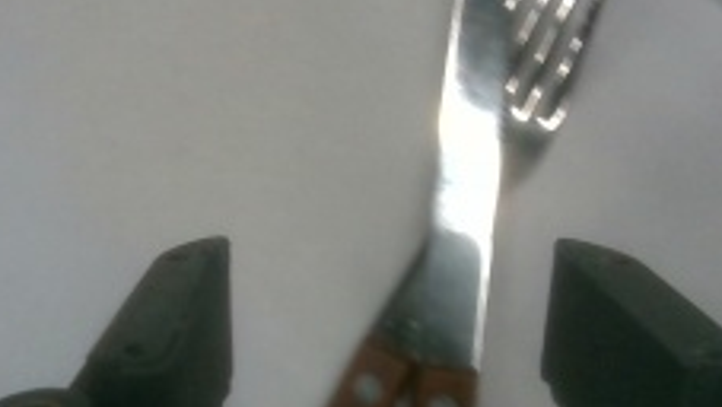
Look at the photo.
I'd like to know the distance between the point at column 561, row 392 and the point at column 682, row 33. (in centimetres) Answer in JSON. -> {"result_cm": 11.9}
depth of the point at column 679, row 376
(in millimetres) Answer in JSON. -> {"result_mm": 70}
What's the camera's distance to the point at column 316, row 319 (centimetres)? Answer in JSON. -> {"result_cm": 16.2}
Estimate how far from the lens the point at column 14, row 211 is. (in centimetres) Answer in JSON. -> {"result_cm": 17.6}
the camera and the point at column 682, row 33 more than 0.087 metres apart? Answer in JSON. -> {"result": true}
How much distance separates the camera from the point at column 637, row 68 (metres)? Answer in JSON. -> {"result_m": 0.176}
